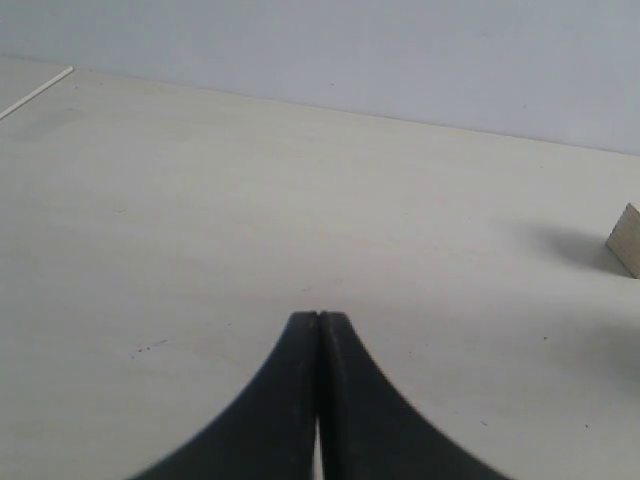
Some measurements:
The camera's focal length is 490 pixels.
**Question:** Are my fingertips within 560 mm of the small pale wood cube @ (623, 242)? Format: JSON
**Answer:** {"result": true}

